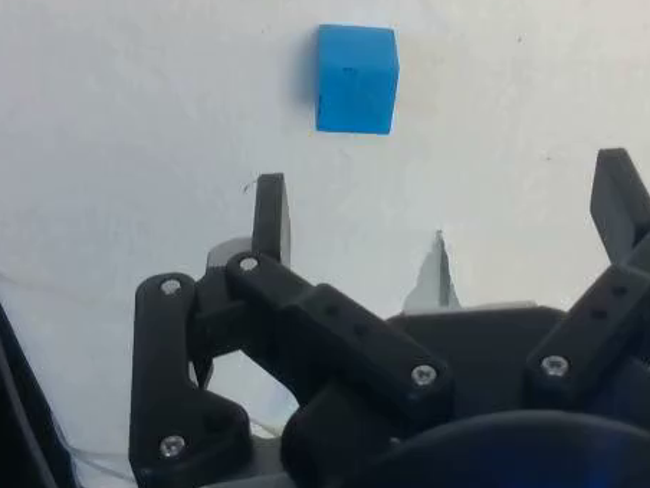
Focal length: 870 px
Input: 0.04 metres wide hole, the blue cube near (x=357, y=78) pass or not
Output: no
